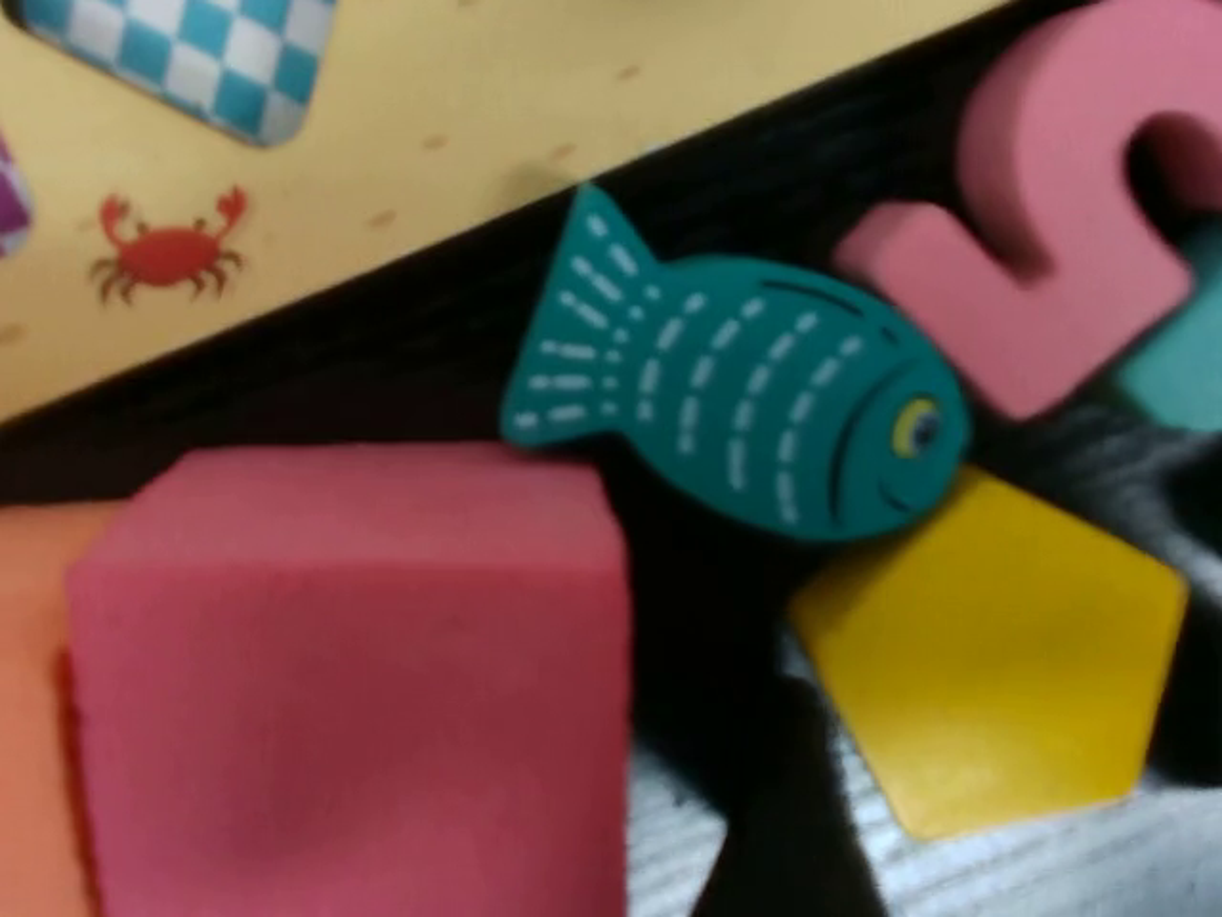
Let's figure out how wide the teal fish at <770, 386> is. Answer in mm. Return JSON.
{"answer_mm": 22}
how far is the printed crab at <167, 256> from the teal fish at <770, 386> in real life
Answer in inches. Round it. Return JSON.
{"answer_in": 2}
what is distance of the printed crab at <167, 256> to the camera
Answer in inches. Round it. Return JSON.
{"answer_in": 4}
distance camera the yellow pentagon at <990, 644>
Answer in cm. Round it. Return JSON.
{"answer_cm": 11}
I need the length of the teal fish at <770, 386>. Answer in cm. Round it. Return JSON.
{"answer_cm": 4}
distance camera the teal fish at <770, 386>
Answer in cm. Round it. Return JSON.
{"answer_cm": 10}
